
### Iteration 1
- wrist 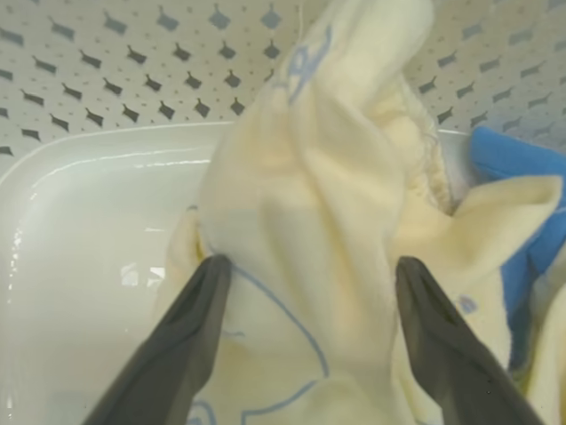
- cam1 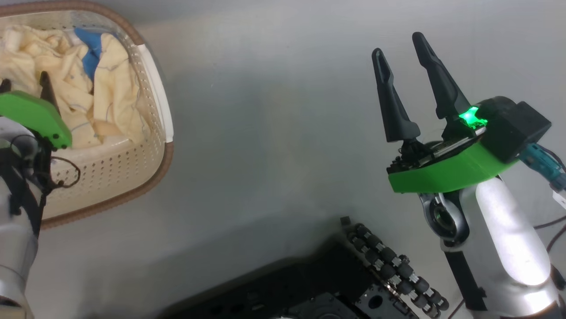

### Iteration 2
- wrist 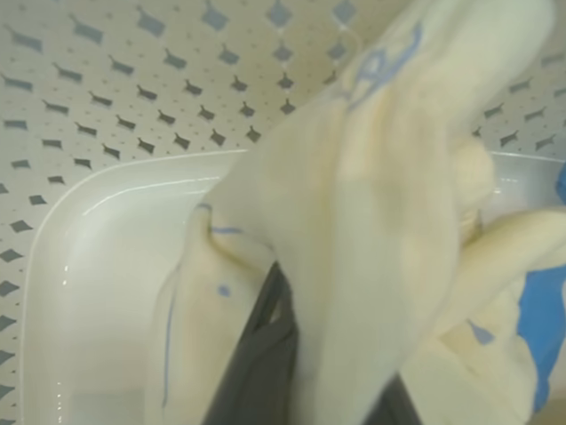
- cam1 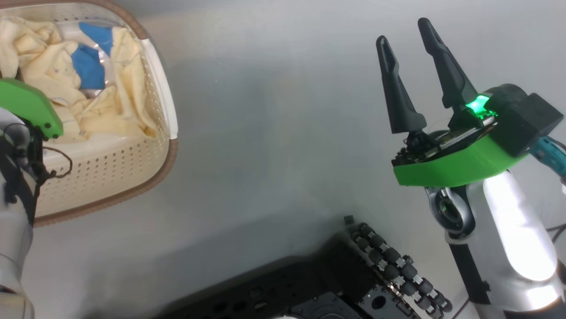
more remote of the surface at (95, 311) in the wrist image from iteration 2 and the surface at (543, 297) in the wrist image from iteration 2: The surface at (95, 311) in the wrist image from iteration 2
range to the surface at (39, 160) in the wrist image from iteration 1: 0.159 m
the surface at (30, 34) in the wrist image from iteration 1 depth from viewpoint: 0.109 m
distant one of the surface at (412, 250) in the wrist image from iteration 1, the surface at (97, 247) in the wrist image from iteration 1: The surface at (97, 247) in the wrist image from iteration 1
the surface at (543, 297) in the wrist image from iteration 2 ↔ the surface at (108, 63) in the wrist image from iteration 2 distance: 0.133 m
